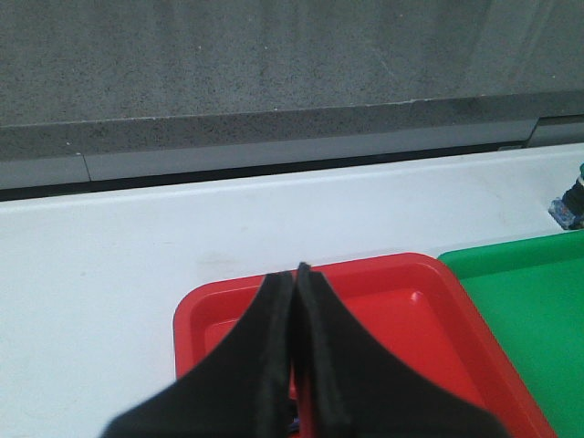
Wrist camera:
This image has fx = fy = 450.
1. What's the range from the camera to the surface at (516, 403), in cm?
33.9 cm
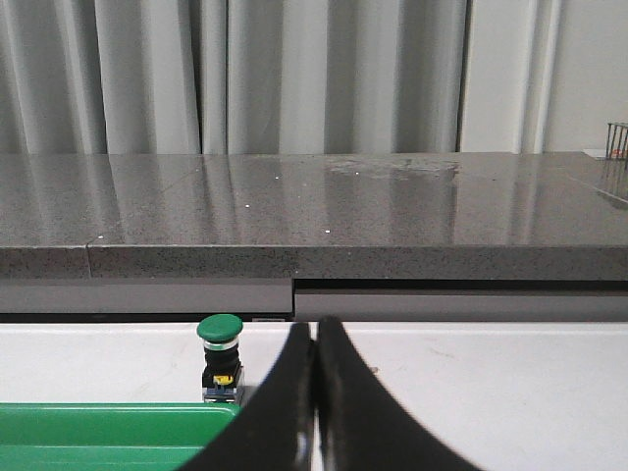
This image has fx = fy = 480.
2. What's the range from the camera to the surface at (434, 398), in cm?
43.4 cm
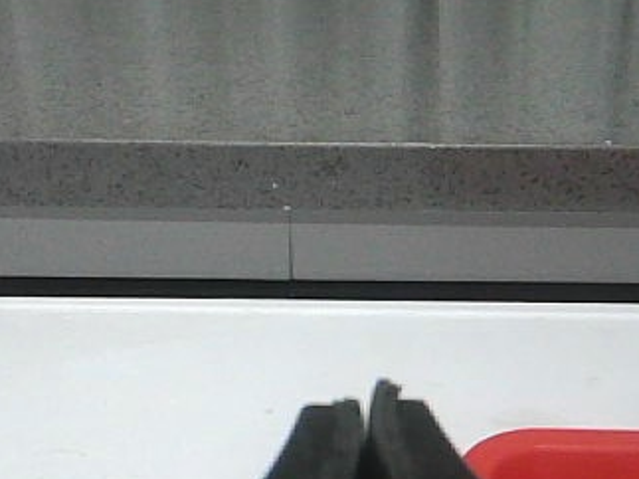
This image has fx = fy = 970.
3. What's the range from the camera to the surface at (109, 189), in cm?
55.2 cm
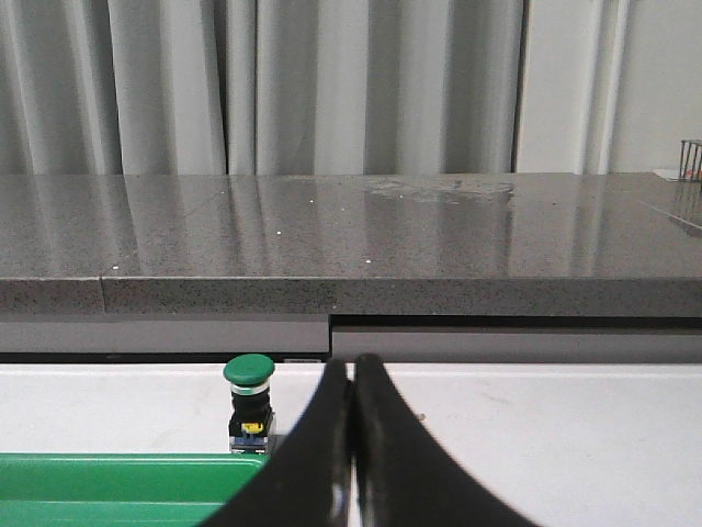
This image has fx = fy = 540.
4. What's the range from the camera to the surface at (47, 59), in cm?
106.8 cm
